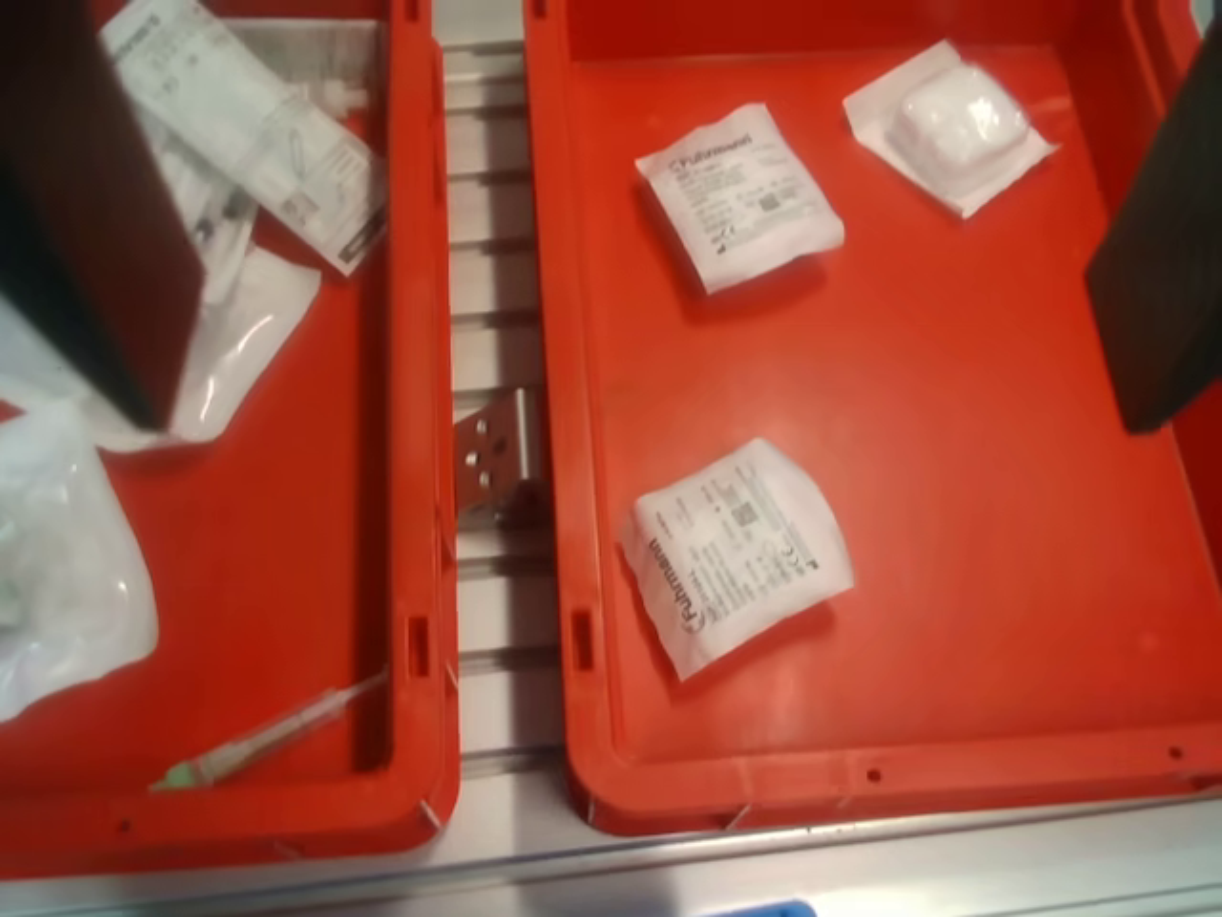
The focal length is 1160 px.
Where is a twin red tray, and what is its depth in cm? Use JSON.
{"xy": [230, 814], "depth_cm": 36.9}
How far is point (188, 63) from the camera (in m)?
0.522
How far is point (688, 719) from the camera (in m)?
0.462
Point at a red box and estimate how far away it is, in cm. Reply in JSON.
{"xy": [881, 774], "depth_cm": 38.2}
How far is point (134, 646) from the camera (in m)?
0.464
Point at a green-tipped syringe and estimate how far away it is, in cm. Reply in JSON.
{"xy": [270, 738], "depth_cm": 45.0}
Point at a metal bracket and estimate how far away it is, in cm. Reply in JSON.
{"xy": [497, 455], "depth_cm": 47.5}
